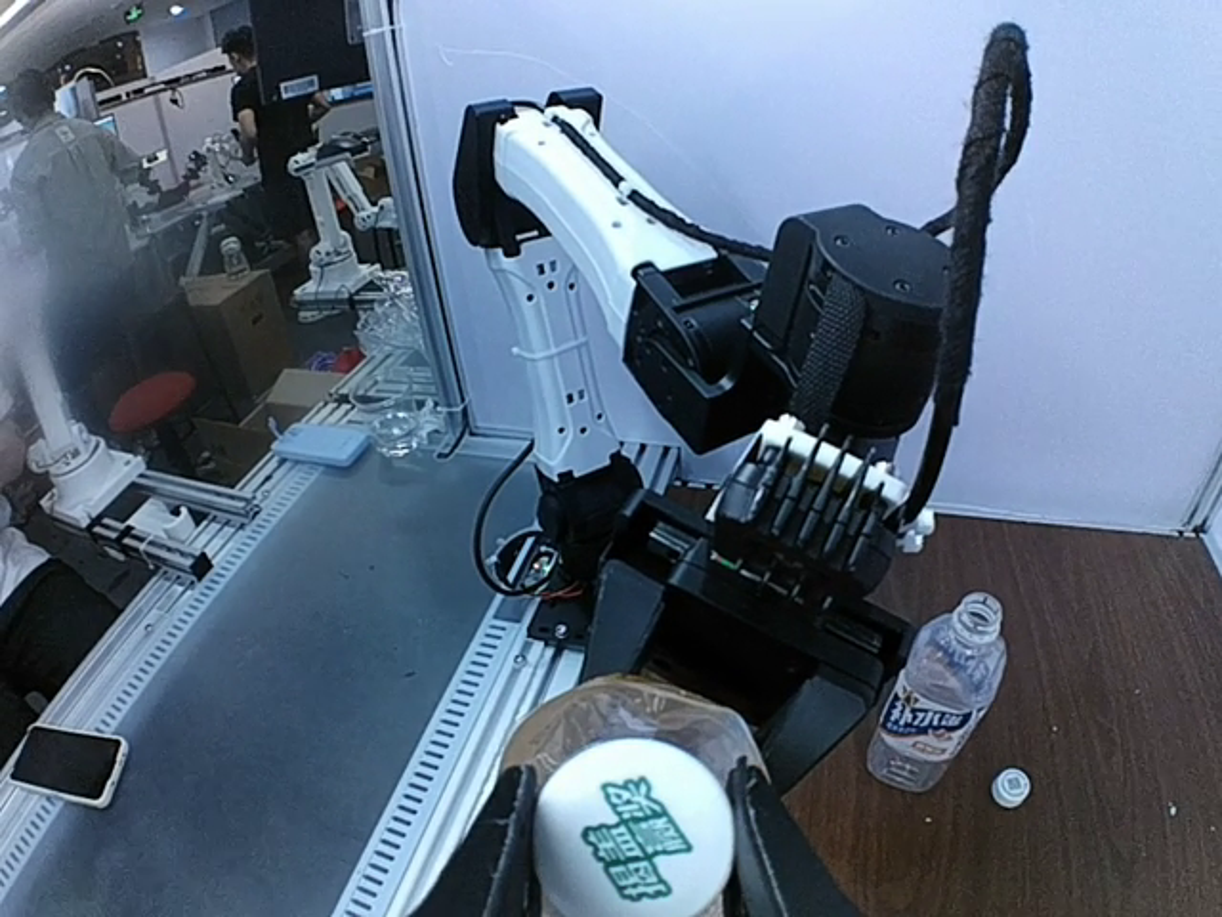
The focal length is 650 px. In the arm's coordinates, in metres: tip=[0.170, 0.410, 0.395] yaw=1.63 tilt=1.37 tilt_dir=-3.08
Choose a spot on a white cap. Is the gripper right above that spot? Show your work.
White cap: pixel (634, 820)
Spot straight below the gripper: (630, 802)
Gap right in the picture ≈ 0.000 m
Gap up in the picture ≈ -0.009 m
Picture right, in the arm's axes = (cos(yaw), sin(yaw)) = (cos(1.63), sin(1.63)) = (-0.059, 0.998)
Picture up, in the arm's axes = (-sin(yaw), cos(yaw)) = (-0.998, -0.059)
Move = gap right × picture right + gap up × picture up = 0.000 × (-0.059, 0.998) + (-0.009) × (-0.998, -0.059) = (0.009, 0.001) m
Target = tip + move = (0.170, 0.410) + (0.009, 0.001) = (0.179, 0.411) m
Distance to move = √(0.009² + 0.001²) = 0.009 m
Lined up (within 0.02 m)? 0.009 < 0.02, so yes
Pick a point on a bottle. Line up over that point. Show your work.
Bottle: pixel (948, 686)
Spot straight below the gripper: (630, 802)
Gap right in the picture ≈ 0.191 m
Gap up in the picture ≈ 0.158 m
Picture right, in the arm's axes = (cos(yaw), sin(yaw)) = (cos(1.63), sin(1.63)) = (-0.059, 0.998)
Picture up, in the arm's axes = (-sin(yaw), cos(yaw)) = (-0.998, -0.059)
Move = gap right × picture right + gap up × picture up = 0.191 × (-0.059, 0.998) + 0.158 × (-0.998, -0.059) = (-0.169, 0.181) m
Target = tip + move = (0.170, 0.410) + (-0.169, 0.181) = (0.001, 0.591) m
Distance to move = √((-0.169)² + 0.181²) = 0.248 m
Lined up before moving (within 0.02 m)? 0.248 ≥ 0.02, so no
